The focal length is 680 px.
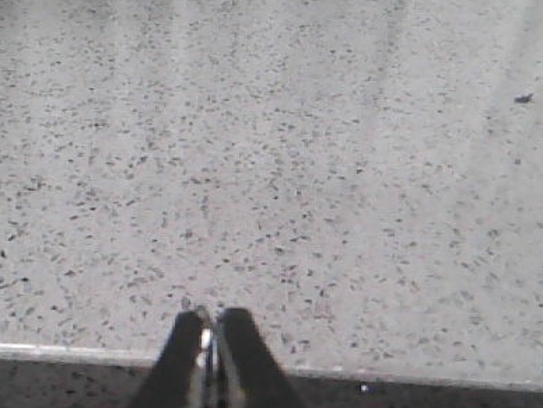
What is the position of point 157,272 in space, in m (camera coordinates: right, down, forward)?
(-0.031, 0.019, 0.186)

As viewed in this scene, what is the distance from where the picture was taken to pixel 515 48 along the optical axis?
0.322 m

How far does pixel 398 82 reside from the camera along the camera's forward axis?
0.285 meters

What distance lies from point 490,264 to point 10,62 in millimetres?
190

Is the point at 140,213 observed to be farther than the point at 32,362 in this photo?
Yes

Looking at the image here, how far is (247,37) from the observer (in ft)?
0.984

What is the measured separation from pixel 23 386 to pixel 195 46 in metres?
0.168

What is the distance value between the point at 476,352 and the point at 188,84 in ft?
0.477

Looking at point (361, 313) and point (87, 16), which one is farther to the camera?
point (87, 16)

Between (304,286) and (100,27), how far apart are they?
0.548ft

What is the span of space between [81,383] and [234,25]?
190 mm

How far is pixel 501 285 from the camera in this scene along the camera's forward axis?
199 millimetres

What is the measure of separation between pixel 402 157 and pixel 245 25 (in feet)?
0.354

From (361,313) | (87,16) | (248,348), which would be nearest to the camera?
(248,348)

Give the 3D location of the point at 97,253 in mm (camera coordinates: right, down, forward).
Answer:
(-49, 14, 189)

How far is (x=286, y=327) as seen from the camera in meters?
0.178

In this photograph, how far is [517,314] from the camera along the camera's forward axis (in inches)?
7.54

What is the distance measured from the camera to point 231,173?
0.737ft

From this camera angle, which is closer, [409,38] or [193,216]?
[193,216]

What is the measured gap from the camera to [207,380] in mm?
92

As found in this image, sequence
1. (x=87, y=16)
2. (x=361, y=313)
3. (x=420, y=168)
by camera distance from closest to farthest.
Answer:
(x=361, y=313)
(x=420, y=168)
(x=87, y=16)

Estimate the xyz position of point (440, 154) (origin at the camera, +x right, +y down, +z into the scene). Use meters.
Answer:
(0.059, -0.017, 0.247)

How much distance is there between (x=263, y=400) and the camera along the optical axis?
0.280 ft
